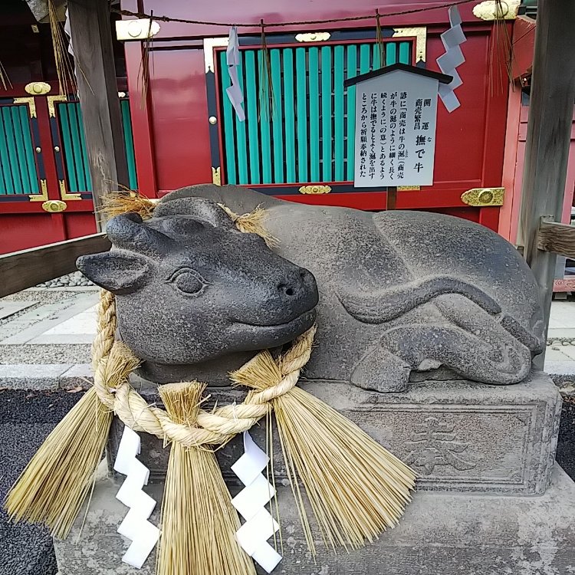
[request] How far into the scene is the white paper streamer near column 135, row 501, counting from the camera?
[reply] It's 53.9 inches away.
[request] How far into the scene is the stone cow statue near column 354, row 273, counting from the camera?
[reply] It's 56.3 inches away.
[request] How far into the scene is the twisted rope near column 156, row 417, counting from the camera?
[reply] It's 52.4 inches away.
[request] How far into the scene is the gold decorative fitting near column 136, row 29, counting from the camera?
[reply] It's 136.8 inches away.
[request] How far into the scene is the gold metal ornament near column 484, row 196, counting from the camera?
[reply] It's 146.3 inches away.
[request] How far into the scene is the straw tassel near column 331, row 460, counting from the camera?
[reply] It's 52.1 inches away.
